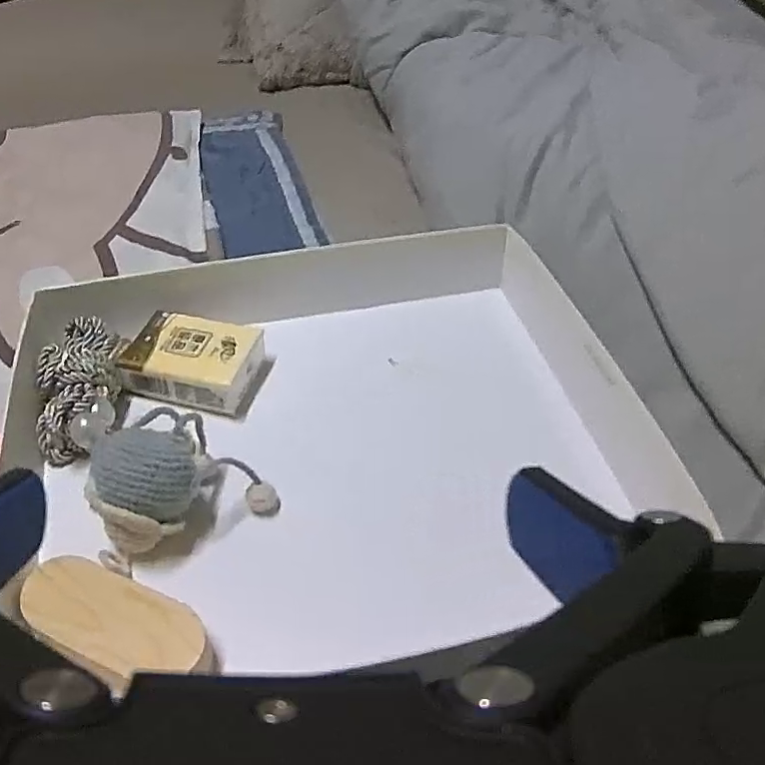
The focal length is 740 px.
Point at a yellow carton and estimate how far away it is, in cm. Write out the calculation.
Pixel: (198, 361)
Endpoints: (123, 348), (263, 376)
Apparent size = √((263 − 123)² + (376 − 348)²) = 143 px
Actual size ≈ 8.4 cm
Depth = focal length × actual size / apparent size = 740 × 8.4 / 143 = 43.5 cm
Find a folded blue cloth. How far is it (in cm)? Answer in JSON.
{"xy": [258, 189], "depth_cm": 60.8}
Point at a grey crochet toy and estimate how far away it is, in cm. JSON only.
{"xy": [143, 478], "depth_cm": 32.7}
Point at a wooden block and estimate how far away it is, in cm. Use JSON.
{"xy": [108, 618], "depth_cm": 29.2}
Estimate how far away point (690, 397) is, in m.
0.340
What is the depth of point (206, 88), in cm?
84.1
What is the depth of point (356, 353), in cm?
45.2
